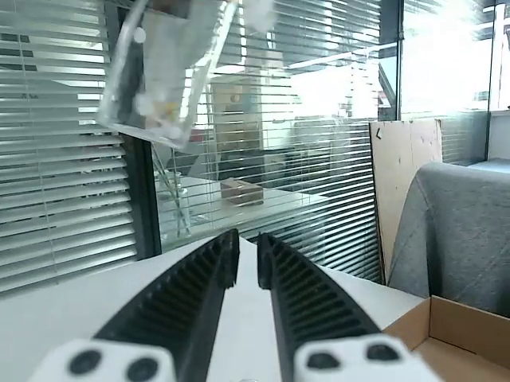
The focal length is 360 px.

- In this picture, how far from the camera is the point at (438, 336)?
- about 18.1 inches
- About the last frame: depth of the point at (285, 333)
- about 3.4 inches
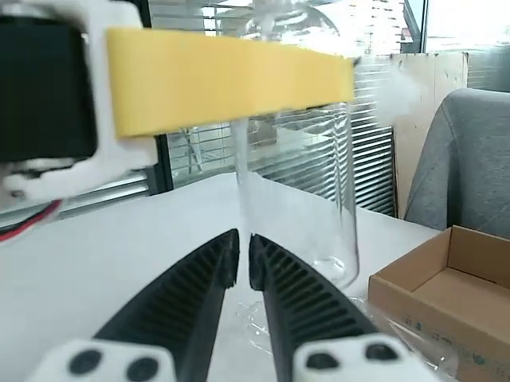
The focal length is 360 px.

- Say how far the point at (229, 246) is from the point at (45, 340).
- about 12.8 inches
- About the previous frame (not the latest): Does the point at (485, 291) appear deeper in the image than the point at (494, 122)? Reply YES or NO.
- NO
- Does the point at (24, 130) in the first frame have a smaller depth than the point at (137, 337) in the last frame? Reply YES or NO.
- NO
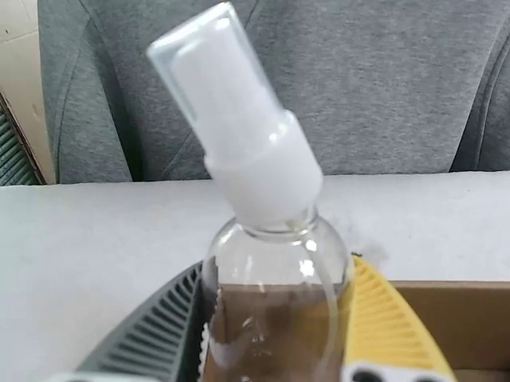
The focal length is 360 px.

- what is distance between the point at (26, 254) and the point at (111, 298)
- about 2.8 inches
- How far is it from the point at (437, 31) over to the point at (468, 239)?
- about 6.0 inches
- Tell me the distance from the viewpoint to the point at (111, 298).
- about 7.9 inches
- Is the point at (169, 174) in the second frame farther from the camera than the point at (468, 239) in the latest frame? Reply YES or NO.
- YES
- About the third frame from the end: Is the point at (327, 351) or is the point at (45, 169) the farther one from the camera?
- the point at (45, 169)
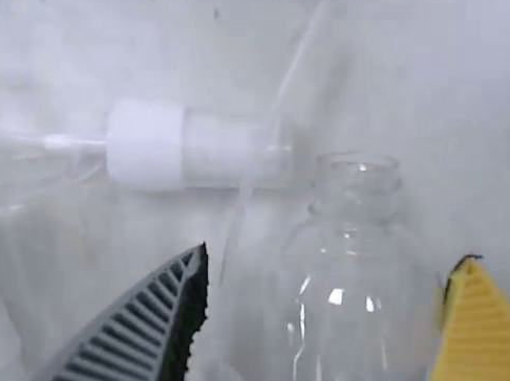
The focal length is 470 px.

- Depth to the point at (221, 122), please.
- about 5.5 inches
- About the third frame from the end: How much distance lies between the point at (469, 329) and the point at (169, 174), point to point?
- about 26.7 inches
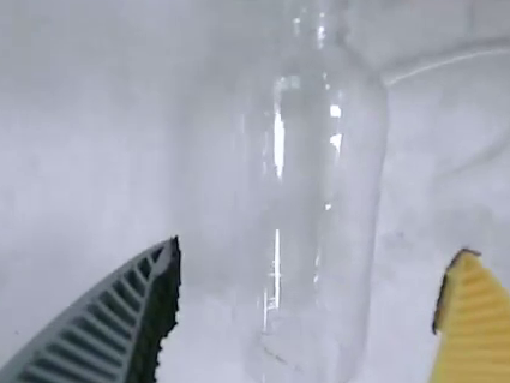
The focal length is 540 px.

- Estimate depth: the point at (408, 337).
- about 8.0 inches
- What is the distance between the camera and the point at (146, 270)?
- about 4.6 inches
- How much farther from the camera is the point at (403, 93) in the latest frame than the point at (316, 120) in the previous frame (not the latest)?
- 1.1 inches
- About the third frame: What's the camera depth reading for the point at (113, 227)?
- about 9.9 inches
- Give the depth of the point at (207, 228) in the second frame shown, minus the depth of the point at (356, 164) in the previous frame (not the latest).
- 18.4 inches
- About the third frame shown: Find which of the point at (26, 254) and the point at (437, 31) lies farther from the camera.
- the point at (437, 31)
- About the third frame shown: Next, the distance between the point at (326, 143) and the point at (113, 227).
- about 7.1 inches
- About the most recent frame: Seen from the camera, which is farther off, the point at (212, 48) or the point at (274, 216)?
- the point at (274, 216)
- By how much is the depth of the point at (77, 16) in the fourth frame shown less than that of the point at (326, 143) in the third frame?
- 6.6 inches
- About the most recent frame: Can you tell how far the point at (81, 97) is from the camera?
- about 6.2 inches
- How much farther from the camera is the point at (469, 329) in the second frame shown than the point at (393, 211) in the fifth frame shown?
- 3.6 inches
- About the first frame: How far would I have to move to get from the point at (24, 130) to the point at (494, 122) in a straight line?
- about 99.3 inches
